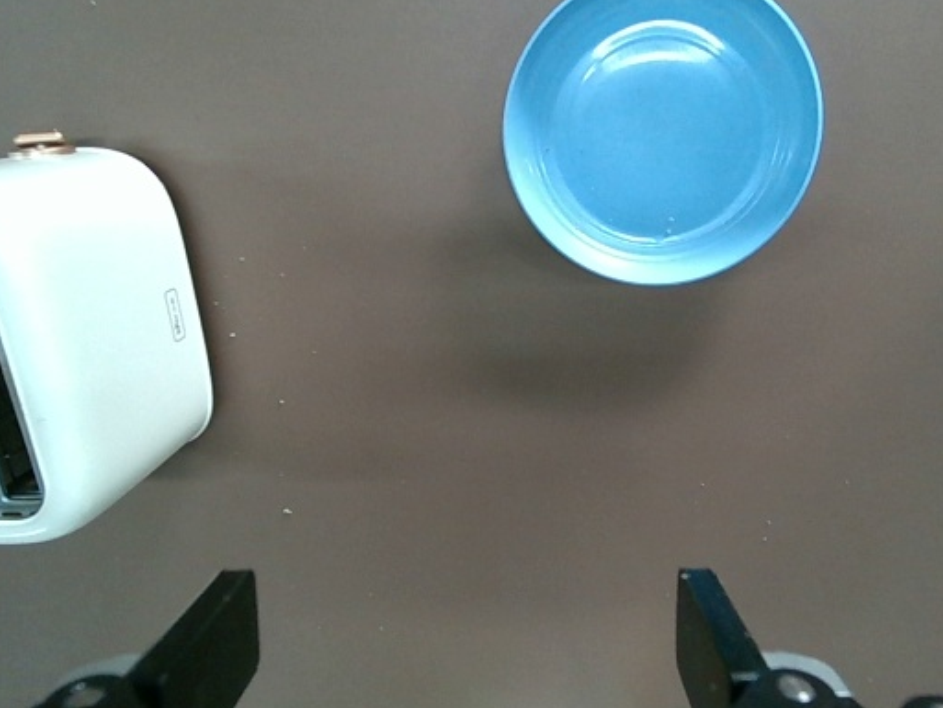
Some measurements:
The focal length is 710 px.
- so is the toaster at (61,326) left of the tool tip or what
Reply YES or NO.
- YES
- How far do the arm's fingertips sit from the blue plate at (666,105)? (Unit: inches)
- Approx. 14.7 inches
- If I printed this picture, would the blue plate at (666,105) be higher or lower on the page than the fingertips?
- Higher
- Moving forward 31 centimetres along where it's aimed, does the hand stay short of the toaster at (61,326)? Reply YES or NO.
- NO
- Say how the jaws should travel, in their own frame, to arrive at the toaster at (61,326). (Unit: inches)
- Left 9.7 inches, up 1.4 inches, forward 9.4 inches
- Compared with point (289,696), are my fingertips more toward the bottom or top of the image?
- Top
